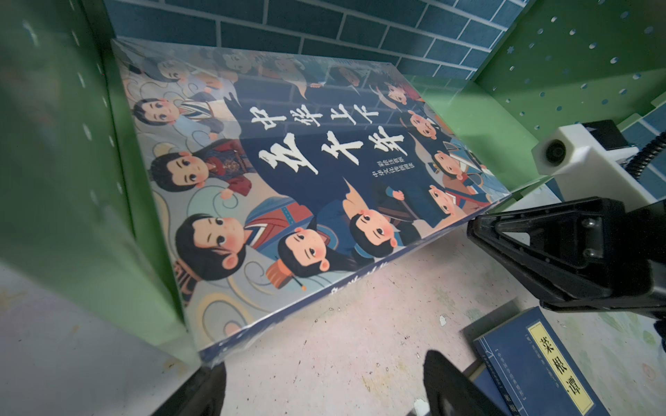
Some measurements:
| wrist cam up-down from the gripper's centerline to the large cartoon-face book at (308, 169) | Up 0.055 m |
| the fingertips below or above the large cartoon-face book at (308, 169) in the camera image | Below |
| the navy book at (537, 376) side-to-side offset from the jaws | Right 0.254 m |
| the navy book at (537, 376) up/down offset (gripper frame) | Down 0.179 m |
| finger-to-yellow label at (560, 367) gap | 0.370 m |
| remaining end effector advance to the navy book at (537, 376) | 0.107 m |
